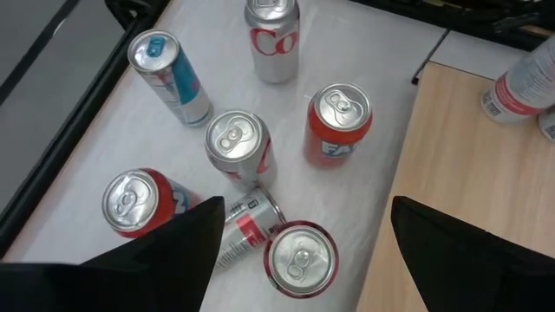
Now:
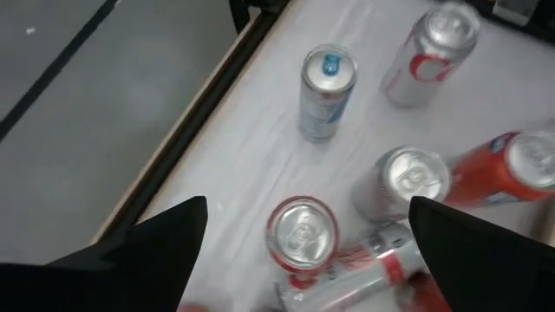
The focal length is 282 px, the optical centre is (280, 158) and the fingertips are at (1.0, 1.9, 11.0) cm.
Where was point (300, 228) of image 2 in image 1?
[125, 195]
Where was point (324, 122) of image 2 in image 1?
[179, 104]
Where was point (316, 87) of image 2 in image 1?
[146, 69]
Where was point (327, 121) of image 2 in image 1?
[181, 102]
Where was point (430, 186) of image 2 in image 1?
[247, 142]
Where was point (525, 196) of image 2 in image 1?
[343, 139]
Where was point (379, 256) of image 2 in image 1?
[235, 219]
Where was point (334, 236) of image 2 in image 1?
[159, 197]
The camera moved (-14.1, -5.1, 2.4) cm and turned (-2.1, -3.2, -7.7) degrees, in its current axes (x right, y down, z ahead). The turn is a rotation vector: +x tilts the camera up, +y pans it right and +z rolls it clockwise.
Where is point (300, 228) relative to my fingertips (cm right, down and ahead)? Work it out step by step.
Same point in image 1: (125, 195)
Lens distortion: small
Corrected for the turn = (125, 195) rotated by (2.1, 3.2, 7.7) degrees = (143, 164)
Shift in x = 143 − 300 = -157 px
Pixels from centre = 143 − 280 = -137 px
Depth = (focal length × move right − pixels from centre × move ahead) / shift = (282 × (-14.1) − (-137) × 2.4) / (-157) = (-3976.2 − (-328.8)) / (-157) = -3647.4 / (-157) = 23.2 cm
Right of the camera = (x − centre x) × depth / focal length = (300 − 280) × 23.2 / 282 = 1.6 cm
Down from the camera = (y − centre y) × depth / focal length = (228 − 158) × 23.2 / 282 = 5.8 cm
Offset = (right, down, depth) − fingertips = (1.6, 5.8, 23.2) − (1.0, 1.9, 11.0) = (0.6, 3.9, 12.2) cm
Between the fingers? no
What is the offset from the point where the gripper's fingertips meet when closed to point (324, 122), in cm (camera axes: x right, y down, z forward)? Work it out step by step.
Same point in image 1: (179, 104)
Lens distortion: small
Corrected for the turn = (179, 104) rotated by (2.1, 3.2, 7.7) degrees = (204, 82)
Shift in x = 204 − 324 = -120 px
Pixels from centre = 204 − 280 = -76 px
Depth = (focal length × move right − pixels from centre × move ahead) / shift = (282 × (-14.1) − (-76) × 2.4) / (-120) = (-3976.2 − (-182.4)) / (-120) = -3793.8 / (-120) = 31.6 cm
Right of the camera = (x − centre x) × depth / focal length = (324 − 280) × 31.6 / 282 = 4.9 cm
Down from the camera = (y − centre y) × depth / focal length = (122 − 158) × 31.6 / 282 = -4.0 cm
Offset = (right, down, depth) − fingertips = (4.9, -4.0, 31.6) − (1.0, 1.9, 11.0) = (3.9, -5.9, 20.6) cm
Between the fingers? no
